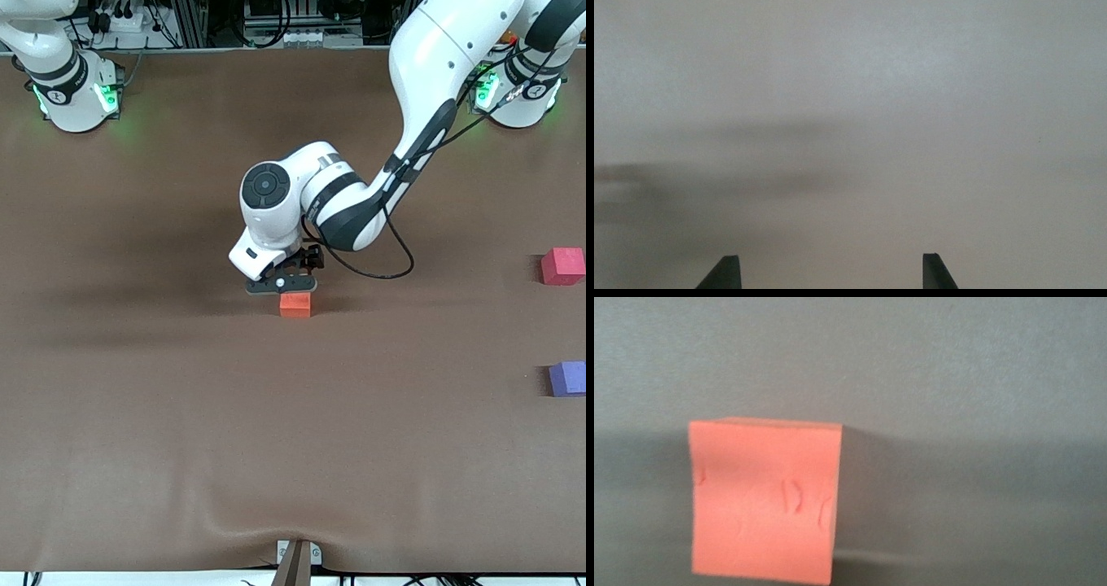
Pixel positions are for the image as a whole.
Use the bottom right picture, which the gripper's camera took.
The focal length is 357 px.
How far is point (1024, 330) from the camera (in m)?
0.174
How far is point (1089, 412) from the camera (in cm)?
17.9
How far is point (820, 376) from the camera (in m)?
0.183
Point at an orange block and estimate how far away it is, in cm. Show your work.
Location: (765, 500)
Opposite edges: (693, 495), (836, 505)
Apparent size = sqrt((836 - 693)^2 + (505 - 495)^2) = 143 px
True size ≈ 5.5 cm
Depth = focal length * true size / apparent size = 357 * 5.5 / 143 = 13.7 cm
